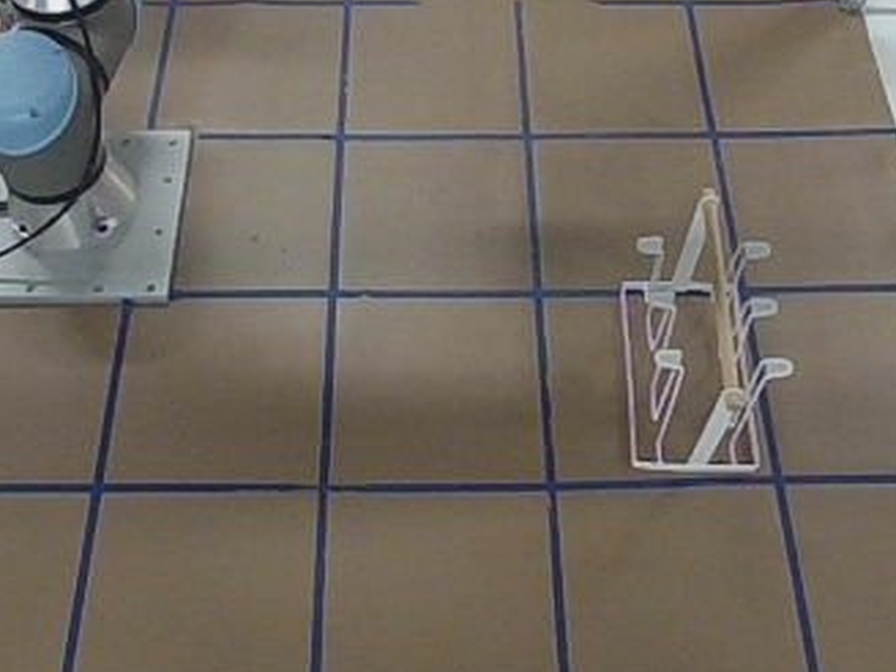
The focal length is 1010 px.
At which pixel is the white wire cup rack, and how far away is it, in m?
(692, 389), 1.117 m
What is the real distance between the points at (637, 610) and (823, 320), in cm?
41.2
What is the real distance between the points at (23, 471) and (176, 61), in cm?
60.0
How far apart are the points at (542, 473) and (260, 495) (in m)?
0.298
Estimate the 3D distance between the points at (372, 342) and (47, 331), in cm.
37.4
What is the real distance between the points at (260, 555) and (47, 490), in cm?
24.1
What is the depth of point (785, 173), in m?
1.266
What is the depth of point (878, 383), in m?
1.118
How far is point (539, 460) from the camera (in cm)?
107.8
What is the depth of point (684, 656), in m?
0.977
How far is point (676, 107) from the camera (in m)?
1.321
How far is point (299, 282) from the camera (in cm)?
119.1
